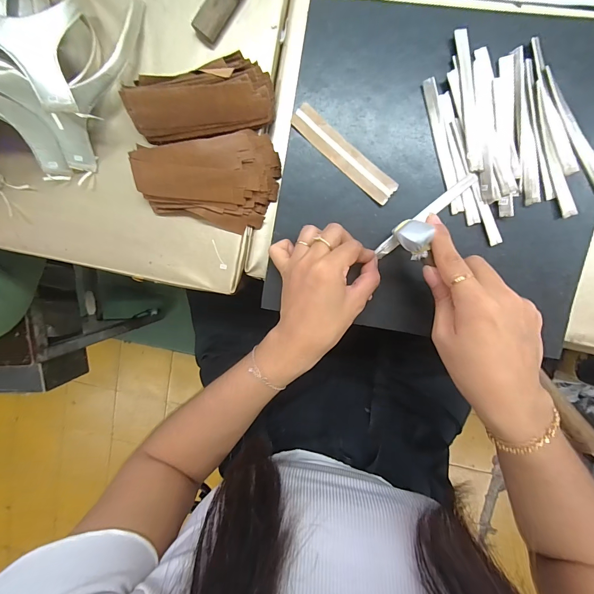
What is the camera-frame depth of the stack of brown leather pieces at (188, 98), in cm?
30.5
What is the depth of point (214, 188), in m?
0.300
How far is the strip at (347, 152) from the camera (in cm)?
30.8
